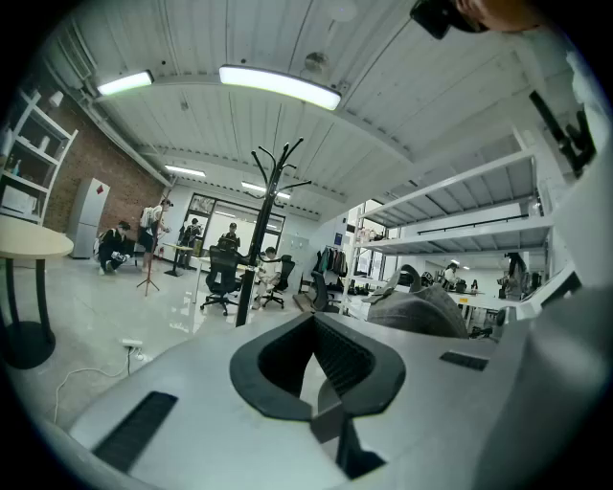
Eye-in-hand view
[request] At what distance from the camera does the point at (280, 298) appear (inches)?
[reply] about 125.8 inches
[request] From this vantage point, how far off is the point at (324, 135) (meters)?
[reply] about 1.844 meters
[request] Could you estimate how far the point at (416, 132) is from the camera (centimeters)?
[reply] about 129.6 centimeters
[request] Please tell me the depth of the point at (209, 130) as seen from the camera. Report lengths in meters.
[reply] about 1.906 meters
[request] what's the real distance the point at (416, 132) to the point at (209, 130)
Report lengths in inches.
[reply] about 128.5 inches
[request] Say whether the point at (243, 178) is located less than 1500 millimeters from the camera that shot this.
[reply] nope
